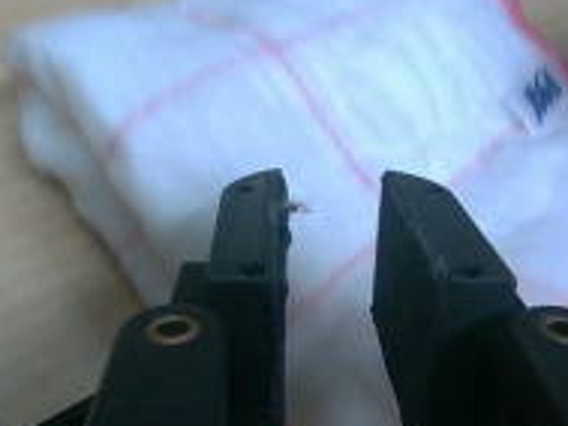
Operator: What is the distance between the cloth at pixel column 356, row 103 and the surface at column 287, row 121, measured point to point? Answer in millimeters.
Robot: 18 mm
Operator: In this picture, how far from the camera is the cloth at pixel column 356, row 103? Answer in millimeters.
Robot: 143 mm
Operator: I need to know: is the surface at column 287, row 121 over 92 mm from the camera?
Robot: yes
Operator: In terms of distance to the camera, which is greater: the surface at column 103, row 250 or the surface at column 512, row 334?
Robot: the surface at column 103, row 250
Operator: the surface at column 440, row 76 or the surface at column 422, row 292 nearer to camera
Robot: the surface at column 422, row 292
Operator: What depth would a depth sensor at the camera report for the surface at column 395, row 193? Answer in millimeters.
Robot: 94 mm
